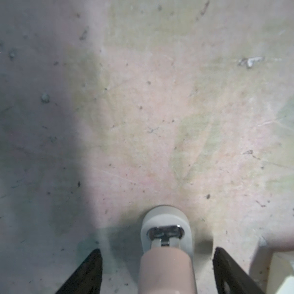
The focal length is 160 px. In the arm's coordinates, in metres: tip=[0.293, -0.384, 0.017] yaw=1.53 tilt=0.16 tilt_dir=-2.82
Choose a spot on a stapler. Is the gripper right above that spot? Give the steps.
Stapler: pixel (167, 269)
Where the gripper would land: (156, 246)
Gap right in the image ≈ 0.005 m
Gap up in the image ≈ 0.014 m, after correcting for the viewing angle (in raw pixels, the point is below the landing spot)
Image right, in the arm's axes = (cos(yaw), sin(yaw)) = (cos(1.53), sin(1.53)) = (0.041, 0.999)
Image up, in the arm's axes = (-sin(yaw), cos(yaw)) = (-0.999, 0.041)
Move = gap right · image right + gap up · image up = 0.005 · (0.041, 0.999) + 0.014 · (-0.999, 0.041) = (-0.014, 0.006) m
Target = tip + move = (0.293, -0.384) + (-0.014, 0.006) = (0.279, -0.378) m
Distance to move = √((-0.014)² + 0.006²) = 0.015 m
Lined up (within 0.02 m)? 0.015 < 0.02, so yes
